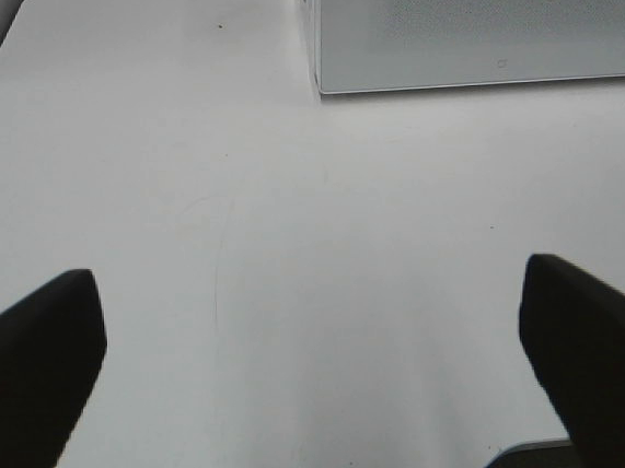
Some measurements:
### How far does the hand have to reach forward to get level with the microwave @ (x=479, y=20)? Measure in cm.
40.5cm

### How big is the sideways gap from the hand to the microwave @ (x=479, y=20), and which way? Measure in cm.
15.6cm right

